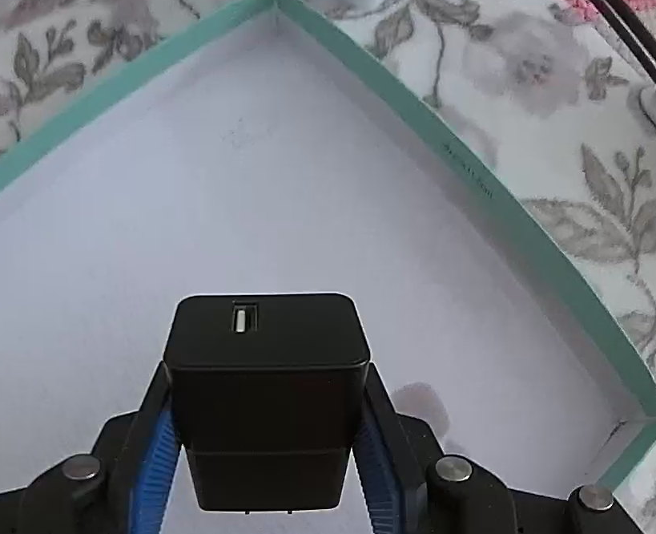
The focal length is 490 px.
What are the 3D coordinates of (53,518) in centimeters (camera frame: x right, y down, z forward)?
(-3.9, 3.8, 5.8)

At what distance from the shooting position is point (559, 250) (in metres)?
0.15

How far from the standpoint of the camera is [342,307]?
0.376 ft

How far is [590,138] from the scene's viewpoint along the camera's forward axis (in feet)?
0.65

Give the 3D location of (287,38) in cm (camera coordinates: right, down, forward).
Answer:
(-1.6, -10.3, 20.5)

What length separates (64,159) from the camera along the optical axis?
18.6 centimetres

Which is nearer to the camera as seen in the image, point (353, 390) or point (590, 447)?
point (353, 390)

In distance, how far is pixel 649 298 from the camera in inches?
6.94

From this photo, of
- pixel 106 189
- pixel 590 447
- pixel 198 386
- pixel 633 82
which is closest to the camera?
pixel 198 386

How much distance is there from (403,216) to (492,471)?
0.326 feet

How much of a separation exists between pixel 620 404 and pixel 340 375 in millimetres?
129

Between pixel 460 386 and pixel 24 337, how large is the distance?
170 mm

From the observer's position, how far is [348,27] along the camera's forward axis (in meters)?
0.22

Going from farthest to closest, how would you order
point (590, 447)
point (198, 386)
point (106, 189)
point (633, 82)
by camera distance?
point (633, 82)
point (106, 189)
point (590, 447)
point (198, 386)

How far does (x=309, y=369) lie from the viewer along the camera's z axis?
95 mm

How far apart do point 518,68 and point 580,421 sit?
158mm

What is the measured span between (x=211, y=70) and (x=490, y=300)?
152 millimetres

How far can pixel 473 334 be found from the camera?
171mm

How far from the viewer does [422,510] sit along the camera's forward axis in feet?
0.23

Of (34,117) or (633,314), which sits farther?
(34,117)

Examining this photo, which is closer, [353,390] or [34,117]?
[353,390]

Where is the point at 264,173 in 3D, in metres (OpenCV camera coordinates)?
(-0.025, -0.037, 0.191)

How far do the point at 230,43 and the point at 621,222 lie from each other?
188 mm
